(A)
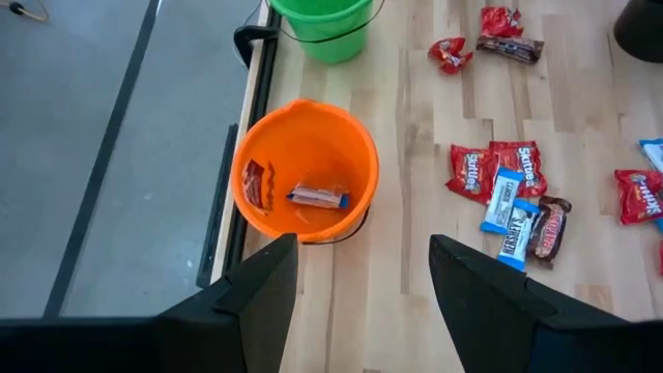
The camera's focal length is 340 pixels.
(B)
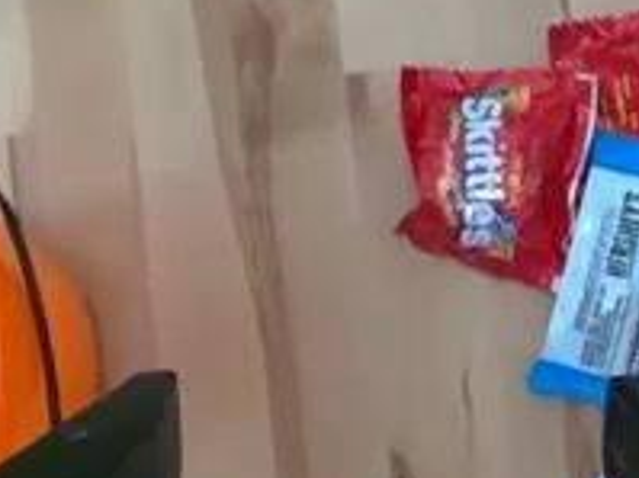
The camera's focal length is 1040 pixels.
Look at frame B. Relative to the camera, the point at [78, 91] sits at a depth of 17.0 inches.
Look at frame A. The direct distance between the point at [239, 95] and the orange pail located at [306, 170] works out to 49.6 inches.
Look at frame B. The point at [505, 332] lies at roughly 15.2 inches from the camera.
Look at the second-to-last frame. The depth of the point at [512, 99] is 20.3 inches.
